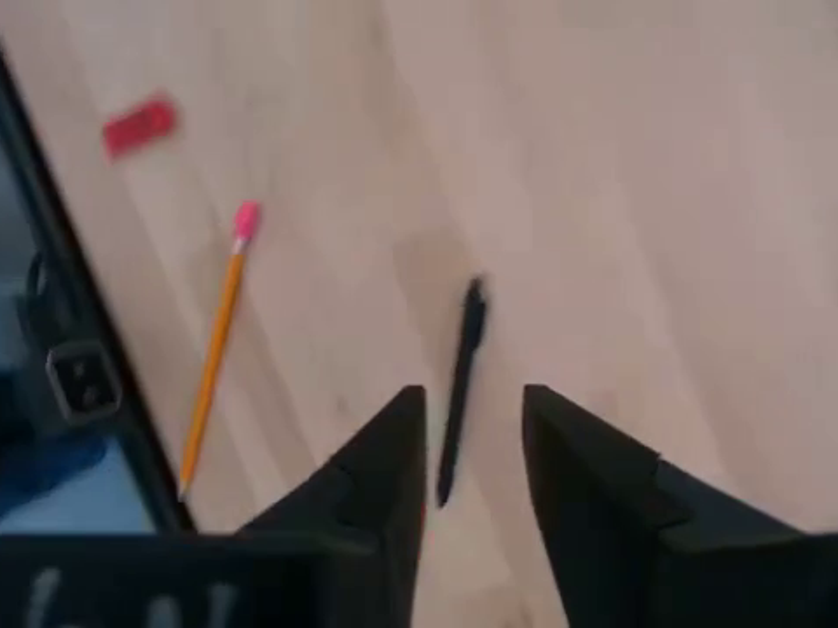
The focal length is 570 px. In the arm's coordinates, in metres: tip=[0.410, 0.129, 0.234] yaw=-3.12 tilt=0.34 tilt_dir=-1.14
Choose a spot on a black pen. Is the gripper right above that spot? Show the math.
Black pen: at (477, 297)
Where the gripper would land: (493, 325)
Error right in the picture ≈ -0.011 m
Error up in the picture ≈ 0.017 m
Picture right, in the arm's axes = (cos(yaw), sin(yaw)) = (cos(-3.12), sin(-3.12)) = (-1.000, -0.022)
Picture up, in the arm's axes = (-sin(yaw), cos(yaw)) = (0.022, -1.000)
Move = error right × picture right + error up × picture up = -0.011 × (-1.000, -0.022) + 0.017 × (0.022, -1.000) = (0.011, -0.017) m
Target = tip + move = (0.410, 0.129) + (0.011, -0.017) = (0.421, 0.112) m
Length of the move = √(0.011² + (-0.017)²) = 0.02025 m
Lined up (within 0.02 m)? 0.02025 ≥ 0.02, so no
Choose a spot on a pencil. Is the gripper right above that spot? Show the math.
Pencil: at (248, 211)
Where the gripper would land: (493, 325)
Error right in the picture ≈ -0.153 m
Error up in the picture ≈ 0.070 m
Picture right, in the arm's axes = (cos(yaw), sin(yaw)) = (cos(-3.12), sin(-3.12)) = (-1.000, -0.022)
Picture up, in the arm's axes = (-sin(yaw), cos(yaw)) = (0.022, -1.000)
Move = error right × picture right + error up × picture up = -0.153 × (-1.000, -0.022) + 0.070 × (0.022, -1.000) = (0.155, -0.067) m
Target = tip + move = (0.410, 0.129) + (0.155, -0.067) = (0.565, 0.062) m
Length of the move = √(0.155² + (-0.067)²) = 0.169 m
Lined up (within 0.02 m)? 0.169 ≥ 0.02, so no
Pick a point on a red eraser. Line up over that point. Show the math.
Red eraser: at (147, 122)
Where the gripper would land: (493, 325)
Error right in the picture ≈ -0.217 m
Error up in the picture ≈ 0.128 m
Picture right, in the arm's axes = (cos(yaw), sin(yaw)) = (cos(-3.12), sin(-3.12)) = (-1.000, -0.022)
Picture up, in the arm's axes = (-sin(yaw), cos(yaw)) = (0.022, -1.000)
Move = error right × picture right + error up × picture up = -0.217 × (-1.000, -0.022) + 0.128 × (0.022, -1.000) = (0.220, -0.123) m
Target = tip + move = (0.410, 0.129) + (0.220, -0.123) = (0.630, 0.006) m
Length of the move = √(0.220² + (-0.123)²) = 0.252 m
Lined up before moving (within 0.02 m)? 0.252 ≥ 0.02, so no
